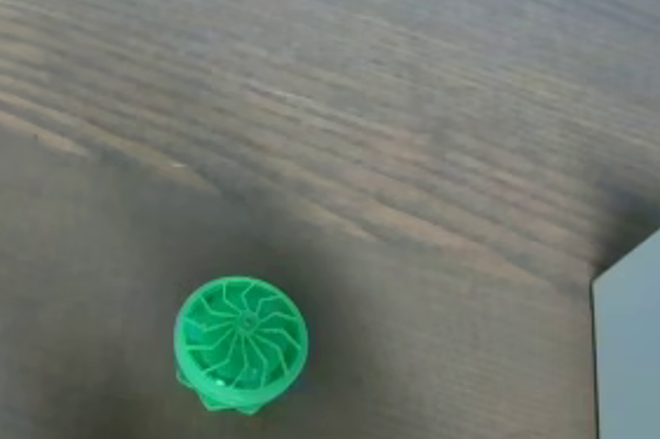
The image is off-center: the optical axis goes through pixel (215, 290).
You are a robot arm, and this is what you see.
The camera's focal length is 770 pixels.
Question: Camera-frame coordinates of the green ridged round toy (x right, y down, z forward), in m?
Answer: (0.007, 0.020, 0.292)

